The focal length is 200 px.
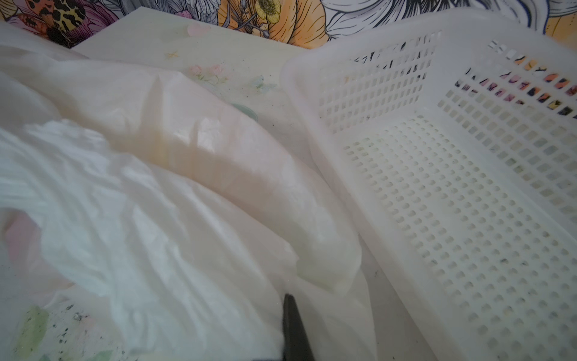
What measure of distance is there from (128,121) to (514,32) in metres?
0.37

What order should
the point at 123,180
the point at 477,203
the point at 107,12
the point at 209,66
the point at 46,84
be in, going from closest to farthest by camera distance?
1. the point at 123,180
2. the point at 46,84
3. the point at 477,203
4. the point at 209,66
5. the point at 107,12

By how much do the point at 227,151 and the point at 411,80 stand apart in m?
0.27

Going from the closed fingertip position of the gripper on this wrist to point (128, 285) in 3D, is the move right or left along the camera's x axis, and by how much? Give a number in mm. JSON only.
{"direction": "left", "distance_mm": 51}

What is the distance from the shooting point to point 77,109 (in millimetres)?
120

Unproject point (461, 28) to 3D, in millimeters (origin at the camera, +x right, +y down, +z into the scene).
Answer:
(206, -177, 234)

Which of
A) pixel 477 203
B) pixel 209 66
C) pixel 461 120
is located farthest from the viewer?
pixel 209 66

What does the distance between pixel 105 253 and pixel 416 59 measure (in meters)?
0.33

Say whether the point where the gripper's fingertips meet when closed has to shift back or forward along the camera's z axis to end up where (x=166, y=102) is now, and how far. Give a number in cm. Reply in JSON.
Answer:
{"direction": "forward", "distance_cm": 3.6}

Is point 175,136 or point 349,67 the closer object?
point 175,136

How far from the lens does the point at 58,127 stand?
0.277ft

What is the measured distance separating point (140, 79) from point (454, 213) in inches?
12.25

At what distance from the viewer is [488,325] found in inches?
6.98

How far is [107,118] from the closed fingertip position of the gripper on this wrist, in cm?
14.0

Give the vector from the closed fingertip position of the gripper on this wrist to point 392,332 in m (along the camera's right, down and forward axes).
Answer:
(0.099, 0.067, 0.086)

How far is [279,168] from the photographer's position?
4.88 inches

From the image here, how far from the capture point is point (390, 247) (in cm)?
11.1

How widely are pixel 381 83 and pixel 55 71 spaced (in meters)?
0.29

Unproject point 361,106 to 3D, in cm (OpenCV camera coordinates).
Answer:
(10.2, -10.2, 26.0)

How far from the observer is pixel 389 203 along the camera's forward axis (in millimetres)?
234

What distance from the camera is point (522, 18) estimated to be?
271 millimetres

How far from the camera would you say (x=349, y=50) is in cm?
21.0

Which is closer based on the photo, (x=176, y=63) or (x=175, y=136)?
(x=175, y=136)

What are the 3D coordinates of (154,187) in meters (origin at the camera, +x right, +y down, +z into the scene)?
(-0.049, -0.001, 0.077)

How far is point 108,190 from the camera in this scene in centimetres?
7.4

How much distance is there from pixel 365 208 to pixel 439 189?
0.18 meters

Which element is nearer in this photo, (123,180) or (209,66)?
(123,180)
